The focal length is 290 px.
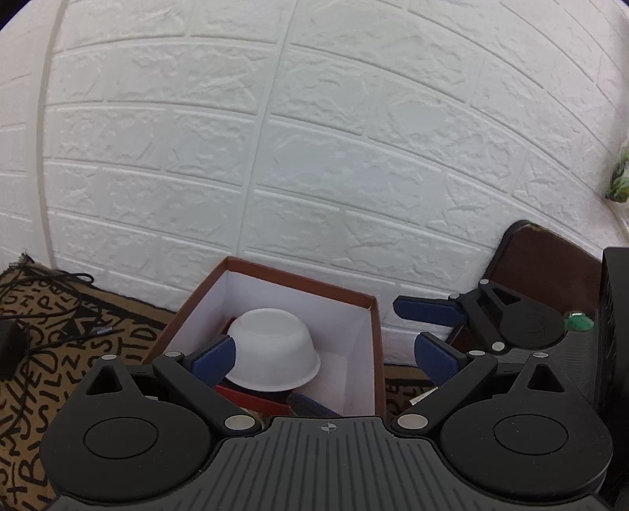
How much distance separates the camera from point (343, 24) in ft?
0.684

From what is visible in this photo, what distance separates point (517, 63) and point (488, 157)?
12.8 cm

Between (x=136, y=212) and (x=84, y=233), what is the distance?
108 millimetres

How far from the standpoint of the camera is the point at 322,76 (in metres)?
0.238

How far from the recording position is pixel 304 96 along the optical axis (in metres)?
0.247

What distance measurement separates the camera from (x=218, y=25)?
0.653 ft

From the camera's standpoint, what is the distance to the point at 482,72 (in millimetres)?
230

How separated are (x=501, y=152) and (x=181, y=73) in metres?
0.357

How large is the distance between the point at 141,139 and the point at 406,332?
425mm

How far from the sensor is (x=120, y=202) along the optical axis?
28.6 centimetres

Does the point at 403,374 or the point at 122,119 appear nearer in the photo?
the point at 122,119

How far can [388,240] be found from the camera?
332 mm

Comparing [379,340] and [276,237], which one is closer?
[379,340]

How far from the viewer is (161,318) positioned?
0.342 meters

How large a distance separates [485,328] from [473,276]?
0.260 meters

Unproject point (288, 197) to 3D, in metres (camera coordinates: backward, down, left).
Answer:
(-0.301, -0.072, 0.039)

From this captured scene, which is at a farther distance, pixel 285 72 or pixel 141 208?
pixel 141 208

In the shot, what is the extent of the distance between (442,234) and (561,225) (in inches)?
8.29

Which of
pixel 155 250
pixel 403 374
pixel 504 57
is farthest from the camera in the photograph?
pixel 403 374

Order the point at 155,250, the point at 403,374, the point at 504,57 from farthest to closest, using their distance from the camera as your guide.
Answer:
1. the point at 403,374
2. the point at 155,250
3. the point at 504,57

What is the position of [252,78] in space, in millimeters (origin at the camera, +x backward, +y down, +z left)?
(-234, -180, 71)

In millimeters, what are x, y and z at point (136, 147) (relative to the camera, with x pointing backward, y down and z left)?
(-256, -132, 210)

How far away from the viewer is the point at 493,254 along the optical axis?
34.8 cm
